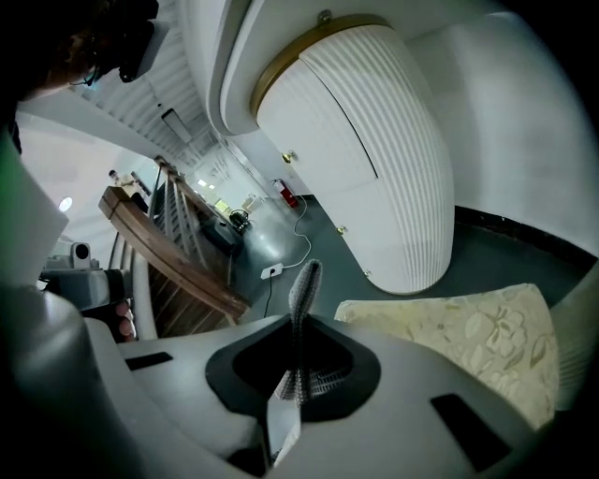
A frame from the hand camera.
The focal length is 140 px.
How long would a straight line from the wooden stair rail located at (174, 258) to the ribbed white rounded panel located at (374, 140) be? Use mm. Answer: 1051 mm.
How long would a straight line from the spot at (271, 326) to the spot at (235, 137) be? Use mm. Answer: 2872 mm.
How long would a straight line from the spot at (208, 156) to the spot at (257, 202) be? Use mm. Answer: 2091 mm.
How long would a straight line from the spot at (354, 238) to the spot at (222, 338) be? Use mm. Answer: 365 mm.
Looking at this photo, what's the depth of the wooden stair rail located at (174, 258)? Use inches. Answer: 27.2 in.
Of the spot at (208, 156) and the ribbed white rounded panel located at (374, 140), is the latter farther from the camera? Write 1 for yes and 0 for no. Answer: 0
